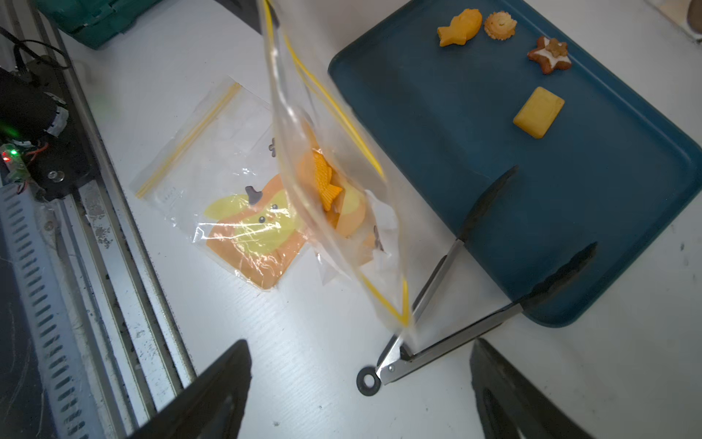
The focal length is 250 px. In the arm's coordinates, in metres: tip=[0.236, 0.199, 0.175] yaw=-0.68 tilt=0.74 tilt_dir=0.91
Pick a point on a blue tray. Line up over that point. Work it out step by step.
Blue tray: pixel (608, 177)
Spot straight below the gripper: (359, 315)
Offset right in the image ≈ 0.275 m
Offset up in the image ≈ 0.139 m
Image right, in the arm's axes = (cos(yaw), sin(yaw)) = (cos(-0.68), sin(-0.68)) = (0.778, -0.629)
Image up, in the arm's axes = (-sin(yaw), cos(yaw)) = (0.629, 0.778)
Move = offset right × image right + offset up × image up = 0.275 × (0.778, -0.629) + 0.139 × (0.629, 0.778) = (0.301, -0.065) m
Target = tip + move = (0.236, 0.199) + (0.301, -0.065) = (0.537, 0.134) m
Length of the move = √(0.301² + (-0.065)²) = 0.308 m
Lined up before moving (within 0.02 m)? 0.308 ≥ 0.02, so no
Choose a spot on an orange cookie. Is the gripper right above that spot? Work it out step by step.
Orange cookie: pixel (501, 25)
Spot straight below the gripper: (359, 315)
Offset right in the image ≈ 0.180 m
Offset up in the image ≈ 0.333 m
Image right, in the arm's axes = (cos(yaw), sin(yaw)) = (cos(-0.68), sin(-0.68)) = (0.778, -0.629)
Image up, in the arm's axes = (-sin(yaw), cos(yaw)) = (0.629, 0.778)
Move = offset right × image right + offset up × image up = 0.180 × (0.778, -0.629) + 0.333 × (0.629, 0.778) = (0.349, 0.146) m
Target = tip + move = (0.236, 0.199) + (0.349, 0.146) = (0.585, 0.345) m
Length of the move = √(0.349² + 0.146²) = 0.378 m
Lined up (within 0.02 m)? 0.378 ≥ 0.02, so no
